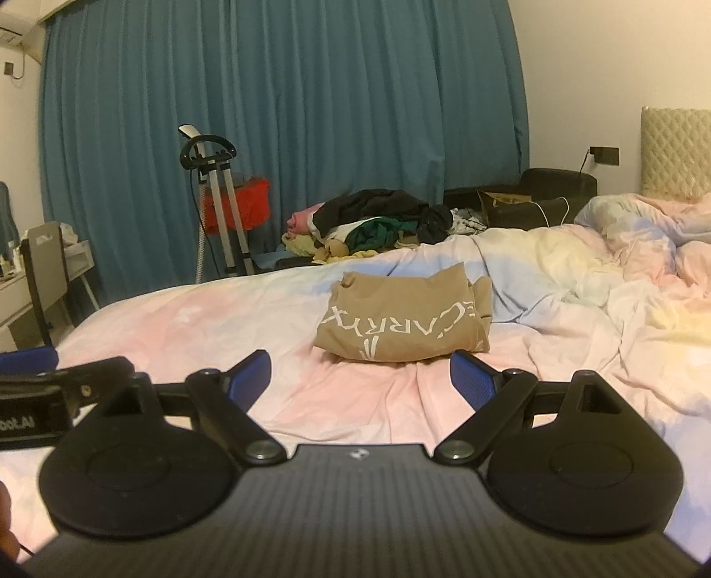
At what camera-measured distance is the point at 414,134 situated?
169.8cm

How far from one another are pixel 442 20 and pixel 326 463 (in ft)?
7.07

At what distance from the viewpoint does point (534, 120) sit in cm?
166.1

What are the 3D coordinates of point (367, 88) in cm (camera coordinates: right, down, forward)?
(3.4, -103.3, 158.3)

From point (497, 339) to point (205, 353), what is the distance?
1.438ft

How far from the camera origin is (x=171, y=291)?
2.278ft

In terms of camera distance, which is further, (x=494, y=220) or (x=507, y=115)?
(x=507, y=115)

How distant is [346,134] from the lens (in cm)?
166.1

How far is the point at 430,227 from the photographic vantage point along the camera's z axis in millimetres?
1356

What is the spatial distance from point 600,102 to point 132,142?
8.353ft

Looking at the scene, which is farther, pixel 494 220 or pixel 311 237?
pixel 311 237

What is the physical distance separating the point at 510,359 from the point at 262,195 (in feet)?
4.00

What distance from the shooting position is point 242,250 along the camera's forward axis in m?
1.41

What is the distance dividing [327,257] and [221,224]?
464mm

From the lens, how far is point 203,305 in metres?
0.63

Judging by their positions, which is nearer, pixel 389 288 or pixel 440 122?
pixel 389 288

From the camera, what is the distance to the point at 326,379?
40.2 cm

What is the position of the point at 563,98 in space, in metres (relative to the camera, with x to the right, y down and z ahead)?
(1.119, -0.993, 1.373)

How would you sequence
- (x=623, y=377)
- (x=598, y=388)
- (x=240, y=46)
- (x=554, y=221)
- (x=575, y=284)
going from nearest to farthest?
(x=598, y=388) < (x=623, y=377) < (x=575, y=284) < (x=554, y=221) < (x=240, y=46)

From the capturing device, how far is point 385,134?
1684 mm

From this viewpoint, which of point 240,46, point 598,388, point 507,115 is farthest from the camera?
point 507,115

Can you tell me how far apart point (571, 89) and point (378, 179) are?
123.0cm

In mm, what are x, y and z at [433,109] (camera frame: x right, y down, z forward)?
(409, -949, 1648)
